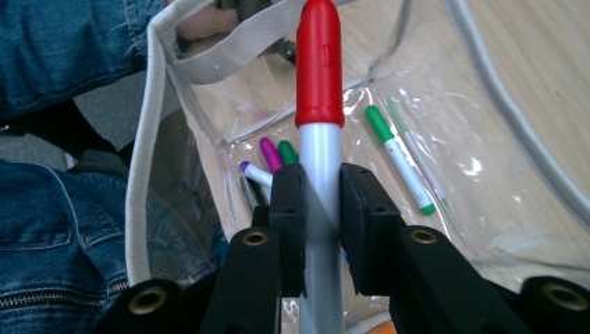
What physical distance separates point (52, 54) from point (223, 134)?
0.20m

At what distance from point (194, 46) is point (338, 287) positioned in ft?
1.25

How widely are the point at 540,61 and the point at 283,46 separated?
311mm

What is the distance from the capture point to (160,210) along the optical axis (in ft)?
1.23

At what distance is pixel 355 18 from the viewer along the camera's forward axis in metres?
0.39

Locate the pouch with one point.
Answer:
(167, 57)

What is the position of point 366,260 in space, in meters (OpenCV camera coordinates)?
(0.018, 0.024, 0.077)

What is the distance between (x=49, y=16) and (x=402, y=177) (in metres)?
0.41

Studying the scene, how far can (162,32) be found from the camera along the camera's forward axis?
0.15m

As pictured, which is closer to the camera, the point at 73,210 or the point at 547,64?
the point at 73,210

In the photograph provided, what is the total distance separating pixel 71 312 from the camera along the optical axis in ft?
0.81

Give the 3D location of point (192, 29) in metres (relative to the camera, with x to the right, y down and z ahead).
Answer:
(-0.119, -0.160, 0.352)

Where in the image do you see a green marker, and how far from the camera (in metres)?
[400, 156], 0.326 metres

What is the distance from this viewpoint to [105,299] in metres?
0.27

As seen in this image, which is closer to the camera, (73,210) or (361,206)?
(361,206)

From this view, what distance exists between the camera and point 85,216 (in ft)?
0.93

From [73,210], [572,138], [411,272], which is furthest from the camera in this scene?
[572,138]

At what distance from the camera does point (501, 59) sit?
366 millimetres

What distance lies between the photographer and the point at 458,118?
1.146ft
